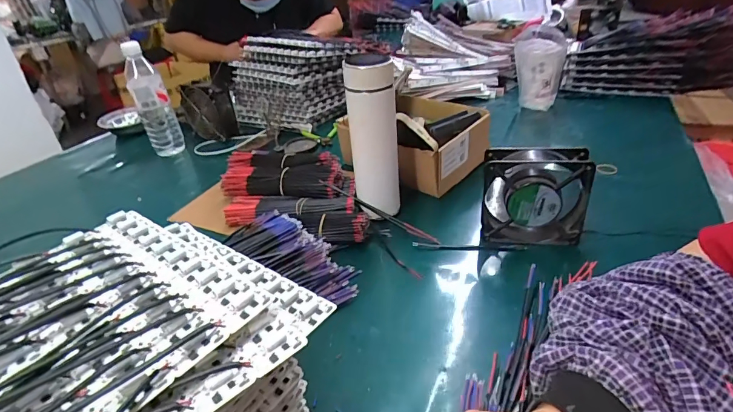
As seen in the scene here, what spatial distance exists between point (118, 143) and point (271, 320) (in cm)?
87.6

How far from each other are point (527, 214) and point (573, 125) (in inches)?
18.63

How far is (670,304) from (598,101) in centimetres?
78.2

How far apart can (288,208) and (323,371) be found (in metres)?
0.26

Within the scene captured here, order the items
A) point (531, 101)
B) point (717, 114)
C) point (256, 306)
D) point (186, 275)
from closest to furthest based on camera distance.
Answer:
point (256, 306) → point (186, 275) → point (531, 101) → point (717, 114)

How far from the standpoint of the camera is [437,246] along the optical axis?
548 mm

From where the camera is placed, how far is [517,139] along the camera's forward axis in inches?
34.21

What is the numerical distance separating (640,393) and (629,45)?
3.023 feet

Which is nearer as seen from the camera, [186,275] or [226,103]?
[186,275]

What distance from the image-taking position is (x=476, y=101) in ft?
3.42

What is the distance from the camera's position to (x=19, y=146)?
4.919 ft

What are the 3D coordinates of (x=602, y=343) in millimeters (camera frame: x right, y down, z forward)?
(171, 100, 300)

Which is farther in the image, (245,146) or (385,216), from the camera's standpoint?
(245,146)

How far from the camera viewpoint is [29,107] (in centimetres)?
148.6

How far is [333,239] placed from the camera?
1.812ft

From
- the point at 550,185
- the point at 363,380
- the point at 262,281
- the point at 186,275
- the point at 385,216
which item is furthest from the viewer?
the point at 385,216

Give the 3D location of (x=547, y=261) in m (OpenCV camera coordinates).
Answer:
(0.228, 0.070, 0.522)

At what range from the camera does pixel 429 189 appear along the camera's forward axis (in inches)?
25.49

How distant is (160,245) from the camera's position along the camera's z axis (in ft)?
1.05

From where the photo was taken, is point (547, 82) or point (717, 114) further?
point (717, 114)

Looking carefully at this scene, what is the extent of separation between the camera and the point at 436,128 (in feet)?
2.19

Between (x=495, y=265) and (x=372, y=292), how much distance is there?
165 millimetres

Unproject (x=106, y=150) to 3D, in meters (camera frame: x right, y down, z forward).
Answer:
(-0.594, -0.127, 0.948)
